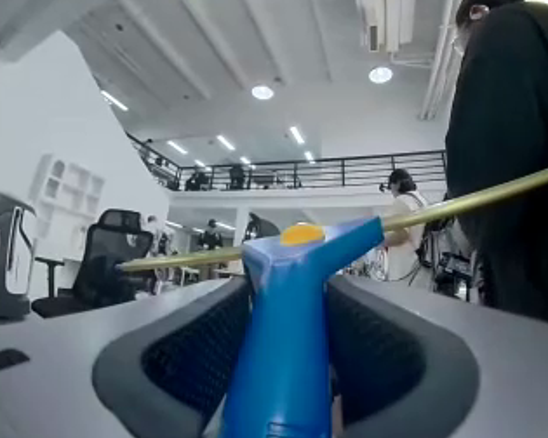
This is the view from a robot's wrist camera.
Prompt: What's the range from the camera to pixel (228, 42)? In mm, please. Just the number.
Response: 5657

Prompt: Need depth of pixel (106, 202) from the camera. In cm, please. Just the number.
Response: 411.7

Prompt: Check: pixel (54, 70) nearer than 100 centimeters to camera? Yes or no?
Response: No.

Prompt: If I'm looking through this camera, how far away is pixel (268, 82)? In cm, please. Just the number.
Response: 698.0

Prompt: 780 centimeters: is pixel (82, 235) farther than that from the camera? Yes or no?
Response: No.

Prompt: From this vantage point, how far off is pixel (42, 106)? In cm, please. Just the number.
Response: 272.9

